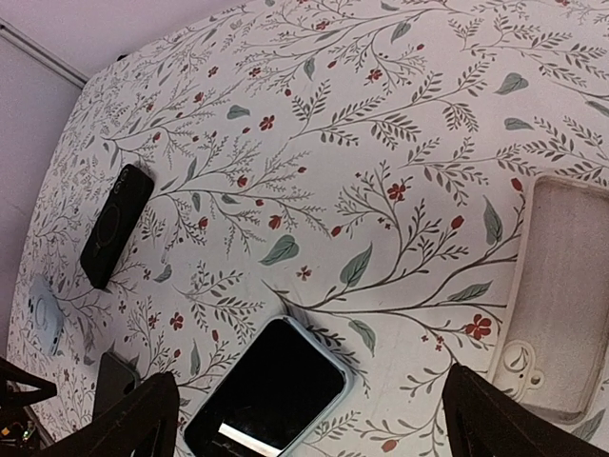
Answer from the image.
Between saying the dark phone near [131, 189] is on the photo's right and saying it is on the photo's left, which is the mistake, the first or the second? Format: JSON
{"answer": "the first"}

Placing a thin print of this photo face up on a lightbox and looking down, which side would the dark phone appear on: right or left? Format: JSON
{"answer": "left"}

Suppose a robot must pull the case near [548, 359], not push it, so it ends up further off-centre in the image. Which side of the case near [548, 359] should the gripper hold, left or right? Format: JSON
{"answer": "right"}

